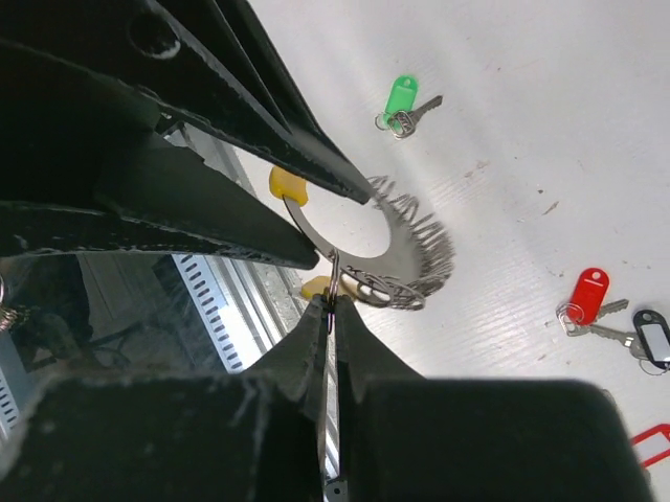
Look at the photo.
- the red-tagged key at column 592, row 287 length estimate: 0.048 metres.
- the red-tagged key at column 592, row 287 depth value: 0.332 metres.
